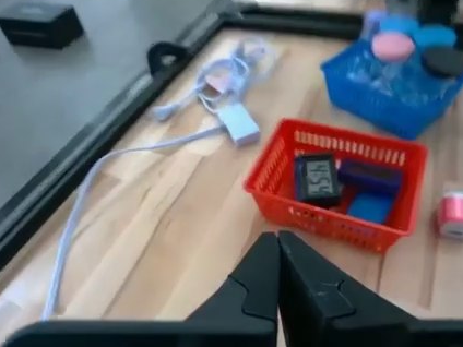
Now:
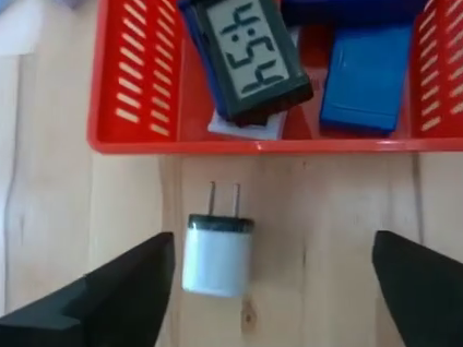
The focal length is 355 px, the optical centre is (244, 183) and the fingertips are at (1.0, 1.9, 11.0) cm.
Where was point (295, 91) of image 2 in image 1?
[333, 197]
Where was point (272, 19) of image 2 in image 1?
[332, 172]
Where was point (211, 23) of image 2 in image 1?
[306, 166]
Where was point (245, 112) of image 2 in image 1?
[309, 199]
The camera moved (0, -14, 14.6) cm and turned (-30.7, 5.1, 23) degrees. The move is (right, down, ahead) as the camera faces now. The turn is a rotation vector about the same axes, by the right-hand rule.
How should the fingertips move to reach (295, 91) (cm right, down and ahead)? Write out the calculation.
Match in image 1: (333, 197)
Lens distortion: small
With the camera's turn undone = (333, 197) rotated by (30.7, -5.1, -23) degrees = (268, -39)
Disparity in y = -39 - 91 = -130 px
Pixels from centre = -39 - 183 = -222 px
Depth = (focal length * move down - pixels from centre * move ahead) / disparity = (355 * (-14) - (-222) * 14.6) / (-130) = (-4970 - (-3241.2)) / (-130) = -1728.8 / (-130) = 13.3 cm
Right of the camera = (x - centre x) * depth / focal length = (295 - 244) * 13.3 / 355 = 1.9 cm
Down from the camera = (y - centre y) * depth / focal length = (91 - 183) * 13.3 / 355 = -3.4 cm
From the fingertips = (right, down, depth) - fingertips = (1.9, -3.4, 13.3) - (1.0, 1.9, 11.0) = (0.9, -5.3, 2.3) cm
Is that point where the fingertips would close? no
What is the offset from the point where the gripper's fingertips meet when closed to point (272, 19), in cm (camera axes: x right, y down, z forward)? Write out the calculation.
Match in image 1: (332, 172)
Lens distortion: small
With the camera's turn undone = (332, 172) rotated by (30.7, -5.1, -23) degrees = (257, -72)
Disparity in y = -72 - 19 = -91 px
Pixels from centre = -72 - 183 = -255 px
Depth = (focal length * move down - pixels from centre * move ahead) / disparity = (355 * (-14) - (-255) * 14.6) / (-91) = (-4970 - (-3723)) / (-91) = -1247 / (-91) = 13.7 cm
Right of the camera = (x - centre x) * depth / focal length = (272 - 244) * 13.7 / 355 = 1.1 cm
Down from the camera = (y - centre y) * depth / focal length = (19 - 183) * 13.7 / 355 = -6.3 cm
From the fingertips = (right, down, depth) - fingertips = (1.1, -6.3, 13.7) - (1.0, 1.9, 11.0) = (0.1, -8.2, 2.7) cm
Is that point where the fingertips would close? no
